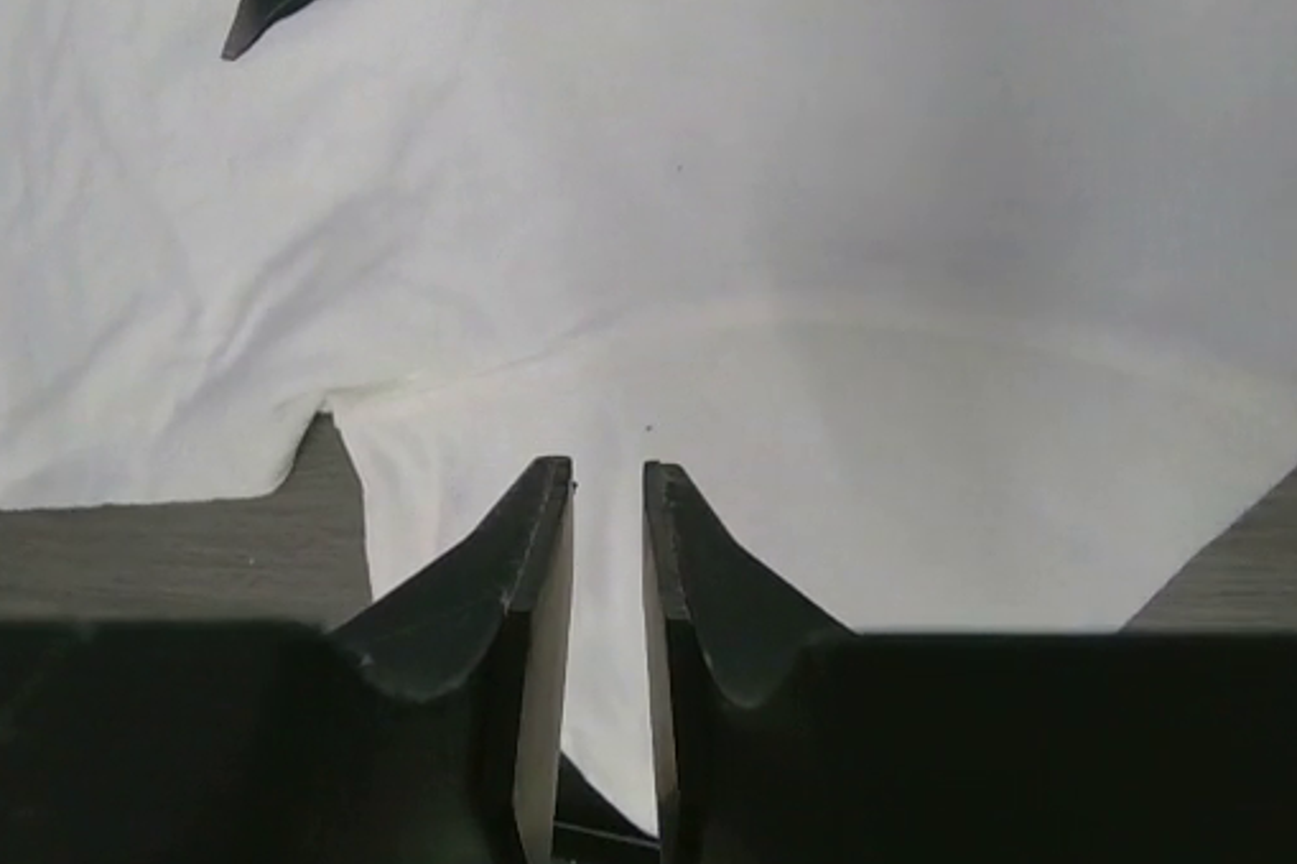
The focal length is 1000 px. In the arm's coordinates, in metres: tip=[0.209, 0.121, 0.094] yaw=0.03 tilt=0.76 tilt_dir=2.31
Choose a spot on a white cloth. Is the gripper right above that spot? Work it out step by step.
White cloth: pixel (961, 220)
Where the gripper would land: (808, 346)
Gap right in the picture ≈ 0.030 m
Gap up in the picture ≈ 0.030 m
Picture right, in the arm's axes = (cos(yaw), sin(yaw)) = (cos(0.03), sin(0.03)) = (1.000, 0.030)
Picture up, in the arm's axes = (-sin(yaw), cos(yaw)) = (-0.030, 1.000)
Move = gap right × picture right + gap up × picture up = 0.030 × (1.000, 0.030) + 0.030 × (-0.030, 1.000) = (0.029, 0.031) m
Goal = tip + move = (0.209, 0.121) + (0.029, 0.031) = (0.238, 0.152) m
Distance to move = √(0.029² + 0.031²) = 0.042 m
Lined up (within 0.02 m)? 0.042 ≥ 0.02, so no
